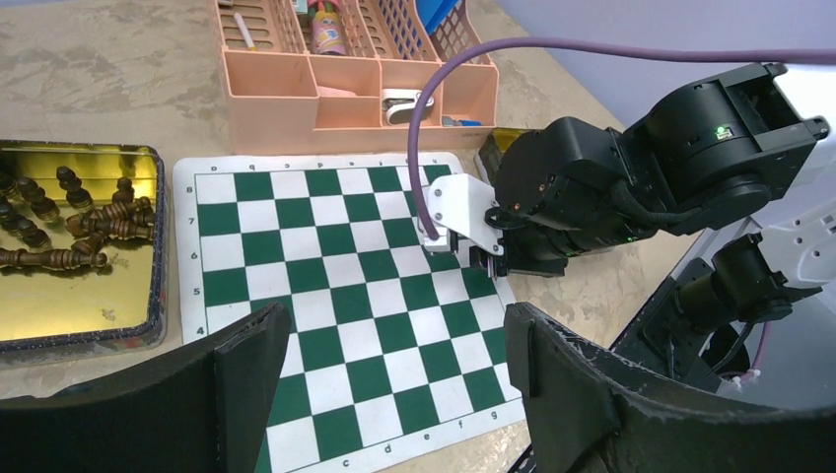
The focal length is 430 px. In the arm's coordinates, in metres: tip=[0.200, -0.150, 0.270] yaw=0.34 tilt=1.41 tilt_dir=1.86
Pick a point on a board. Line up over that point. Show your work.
Board: pixel (297, 236)
Where the gripper would land: (320, 429)
Error right in the picture ≈ -0.049 m
Error up in the picture ≈ 0.181 m
Picture right, in the arm's axes = (cos(yaw), sin(yaw)) = (cos(0.34), sin(0.34)) = (0.943, 0.333)
Picture up, in the arm's axes = (-sin(yaw), cos(yaw)) = (-0.333, 0.943)
Move = error right × picture right + error up × picture up = -0.049 × (0.943, 0.333) + 0.181 × (-0.333, 0.943) = (-0.106, 0.154) m
Goal = tip + move = (0.200, -0.150) + (-0.106, 0.154) = (0.094, 0.004) m
Length of the move = √((-0.106)² + 0.154²) = 0.187 m
Lined up before the move (within 0.02 m)? 0.187 ≥ 0.02, so no
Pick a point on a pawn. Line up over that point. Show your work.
Pawn: pixel (79, 199)
Where the gripper would land: (320, 429)
Error right in the picture ≈ -0.236 m
Error up in the picture ≈ 0.172 m
Picture right, in the arm's axes = (cos(yaw), sin(yaw)) = (cos(0.34), sin(0.34)) = (0.943, 0.333)
Picture up, in the arm's axes = (-sin(yaw), cos(yaw)) = (-0.333, 0.943)
Move = error right × picture right + error up × picture up = -0.236 × (0.943, 0.333) + 0.172 × (-0.333, 0.943) = (-0.280, 0.084) m
Goal = tip + move = (0.200, -0.150) + (-0.280, 0.084) = (-0.080, -0.066) m
Length of the move = √((-0.280)² + 0.084²) = 0.292 m
Lined up before the move (within 0.02 m)? 0.292 ≥ 0.02, so no
